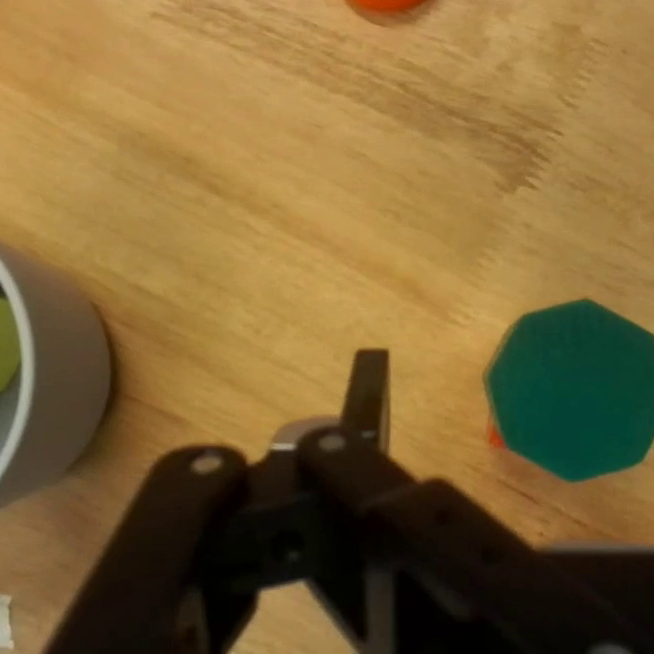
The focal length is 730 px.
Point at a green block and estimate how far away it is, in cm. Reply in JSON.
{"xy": [578, 377], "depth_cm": 15.5}
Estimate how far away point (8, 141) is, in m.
0.23
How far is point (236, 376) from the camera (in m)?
0.23
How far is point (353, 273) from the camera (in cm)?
22.7
